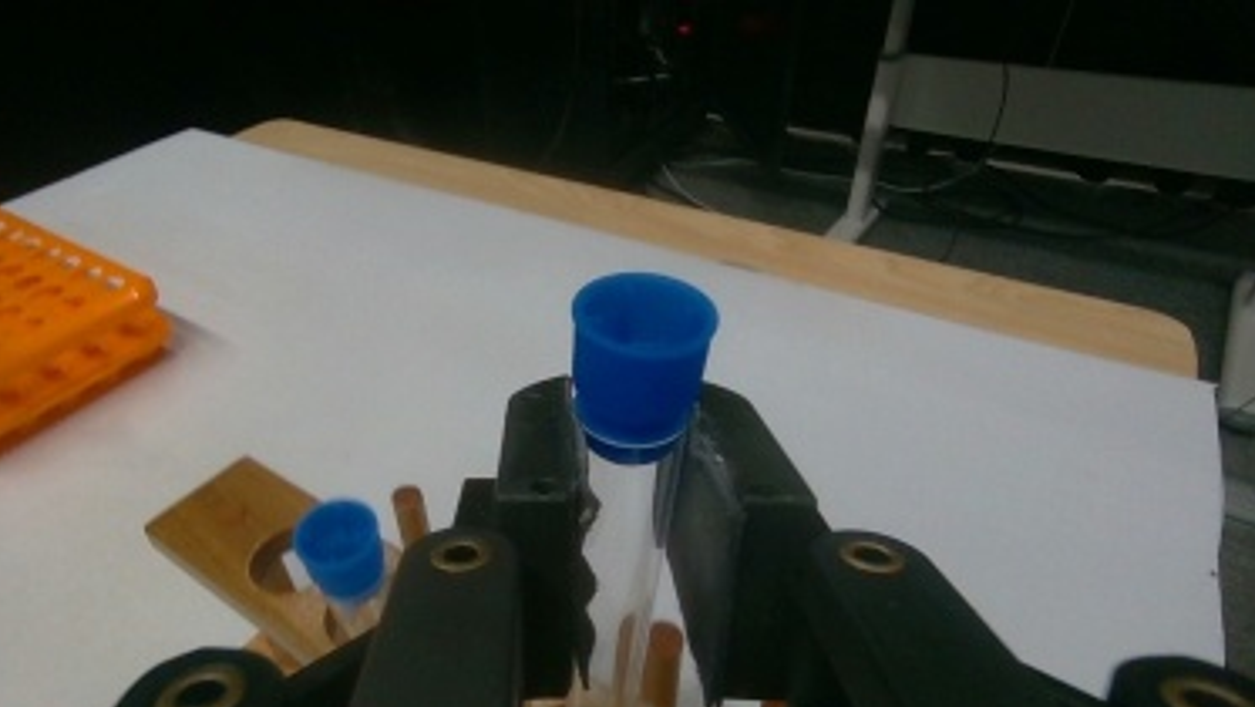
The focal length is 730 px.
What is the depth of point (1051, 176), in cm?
185.3
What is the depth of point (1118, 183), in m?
1.765
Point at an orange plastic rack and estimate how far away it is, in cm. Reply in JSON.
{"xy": [35, 318], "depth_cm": 36.4}
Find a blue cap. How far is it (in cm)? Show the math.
Location: (644, 314)
Edges: (644, 274), (644, 459)
Size in pixels = 459 - 274 = 185 px
True size ≈ 1.9 cm
Distance from the camera = focal length · true size / size in pixels = 730 · 1.9 / 185 = 7.5 cm
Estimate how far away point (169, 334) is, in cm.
43.0
